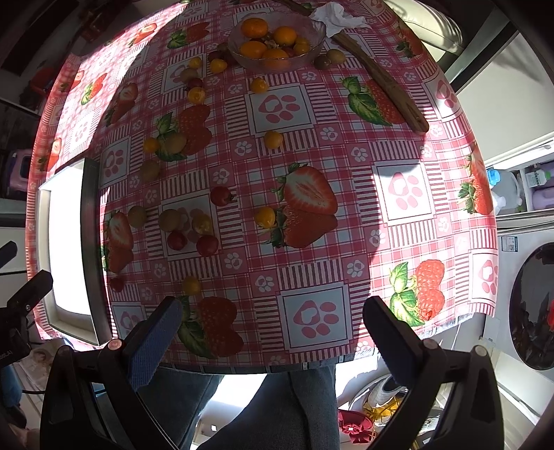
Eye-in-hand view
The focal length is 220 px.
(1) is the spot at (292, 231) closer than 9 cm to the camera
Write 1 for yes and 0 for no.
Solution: 0
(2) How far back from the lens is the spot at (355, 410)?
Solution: about 69.0 cm
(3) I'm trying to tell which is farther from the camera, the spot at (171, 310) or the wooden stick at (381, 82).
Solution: the wooden stick at (381, 82)
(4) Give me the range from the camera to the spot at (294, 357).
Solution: about 20.5 cm
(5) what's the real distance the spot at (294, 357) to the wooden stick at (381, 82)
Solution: about 35.7 cm
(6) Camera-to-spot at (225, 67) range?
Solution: about 23.1 cm
